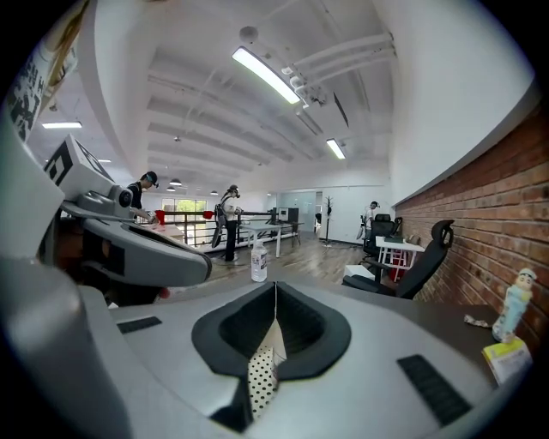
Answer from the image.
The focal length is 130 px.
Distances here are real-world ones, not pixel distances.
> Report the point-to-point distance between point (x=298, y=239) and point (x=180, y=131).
5.52 metres
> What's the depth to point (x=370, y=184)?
3.79 metres
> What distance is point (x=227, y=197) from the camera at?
2.36 metres
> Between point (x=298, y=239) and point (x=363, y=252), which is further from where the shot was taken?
point (x=298, y=239)
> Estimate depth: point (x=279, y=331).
0.29 metres
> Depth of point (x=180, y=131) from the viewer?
3.18 metres
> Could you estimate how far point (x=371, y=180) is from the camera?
3.76 metres
